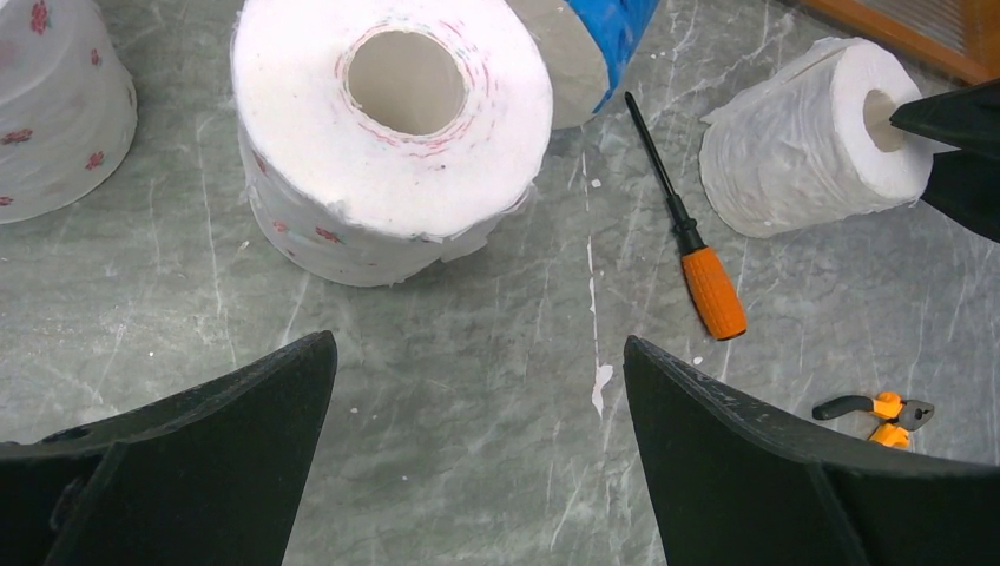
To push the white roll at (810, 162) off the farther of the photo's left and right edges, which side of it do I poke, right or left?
Right
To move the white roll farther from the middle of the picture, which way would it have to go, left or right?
Right
